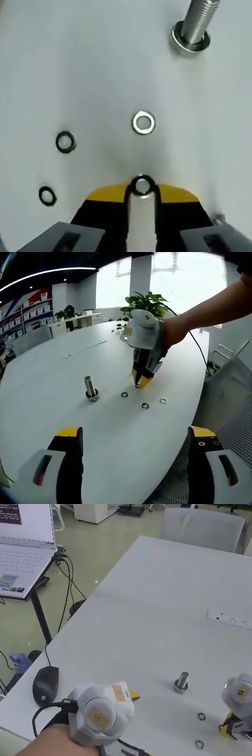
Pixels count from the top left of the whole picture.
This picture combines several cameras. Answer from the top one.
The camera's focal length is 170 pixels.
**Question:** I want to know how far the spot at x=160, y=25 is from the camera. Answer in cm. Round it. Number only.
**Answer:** 15

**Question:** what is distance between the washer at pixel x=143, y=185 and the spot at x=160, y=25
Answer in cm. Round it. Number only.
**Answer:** 15

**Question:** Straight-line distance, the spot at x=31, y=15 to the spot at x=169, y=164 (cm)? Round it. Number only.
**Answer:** 23

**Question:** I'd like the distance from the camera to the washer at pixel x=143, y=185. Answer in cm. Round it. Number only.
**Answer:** 13

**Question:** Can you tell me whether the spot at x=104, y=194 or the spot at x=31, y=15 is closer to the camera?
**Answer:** spot at x=104, y=194

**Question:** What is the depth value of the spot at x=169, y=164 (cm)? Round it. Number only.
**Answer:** 13

